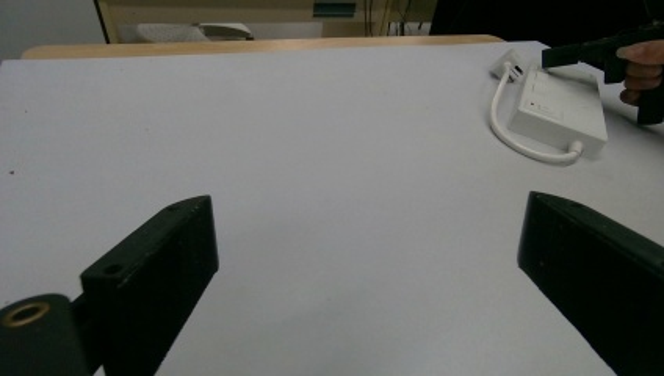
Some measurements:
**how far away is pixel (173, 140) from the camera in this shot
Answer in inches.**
10.6

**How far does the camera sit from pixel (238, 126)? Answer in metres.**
0.298

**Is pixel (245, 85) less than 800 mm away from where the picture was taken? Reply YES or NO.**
YES

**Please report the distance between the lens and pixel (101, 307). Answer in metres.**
0.057

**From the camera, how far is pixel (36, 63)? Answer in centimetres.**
33.0

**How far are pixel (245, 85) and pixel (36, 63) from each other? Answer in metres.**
0.200

